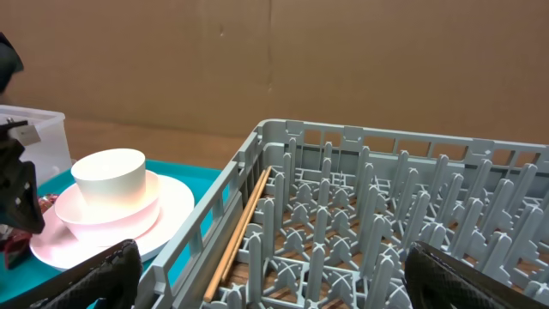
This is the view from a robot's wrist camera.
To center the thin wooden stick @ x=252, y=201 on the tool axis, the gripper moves 1.1 inches left and 5.5 inches down.
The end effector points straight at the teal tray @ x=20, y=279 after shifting 10.4 inches left and 6.6 inches down.
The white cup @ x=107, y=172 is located 11.2 inches from the end effector's fingertips.
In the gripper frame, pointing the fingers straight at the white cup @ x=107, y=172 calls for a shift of 7.3 inches left and 3.1 inches down.
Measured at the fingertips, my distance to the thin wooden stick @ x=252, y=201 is 10.9 inches.
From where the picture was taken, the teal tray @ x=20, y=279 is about 11.4 inches away.
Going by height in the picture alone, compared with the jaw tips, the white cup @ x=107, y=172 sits higher.
